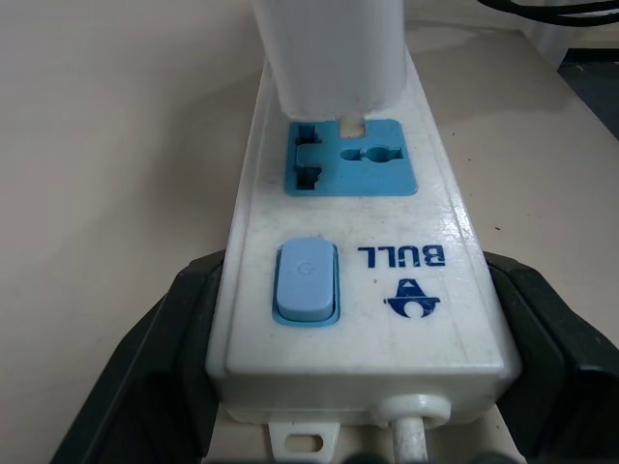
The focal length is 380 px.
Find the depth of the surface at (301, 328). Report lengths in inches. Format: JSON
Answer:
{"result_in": 2.8}
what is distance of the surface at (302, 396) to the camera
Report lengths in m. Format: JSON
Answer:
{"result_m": 0.072}
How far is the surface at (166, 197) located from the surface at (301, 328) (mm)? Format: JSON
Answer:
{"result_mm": 82}
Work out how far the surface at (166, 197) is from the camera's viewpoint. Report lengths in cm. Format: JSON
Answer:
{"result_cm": 13.1}
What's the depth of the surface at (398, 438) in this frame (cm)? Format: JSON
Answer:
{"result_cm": 7.0}
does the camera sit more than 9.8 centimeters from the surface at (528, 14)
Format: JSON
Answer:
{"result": true}
